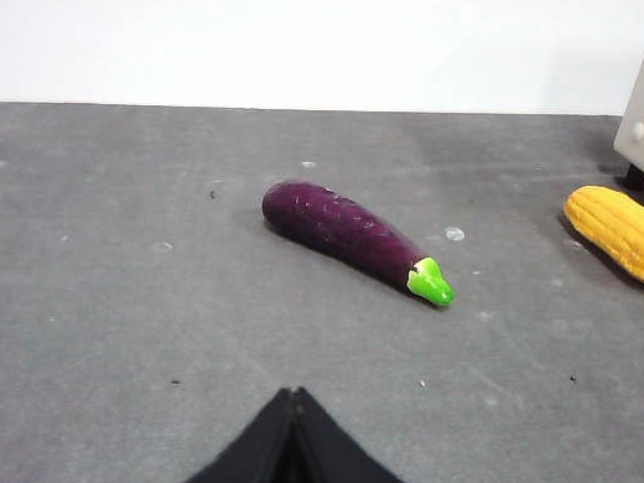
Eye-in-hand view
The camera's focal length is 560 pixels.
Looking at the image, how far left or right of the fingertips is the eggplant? 4.0 cm to the right
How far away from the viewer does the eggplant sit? 39.0 cm
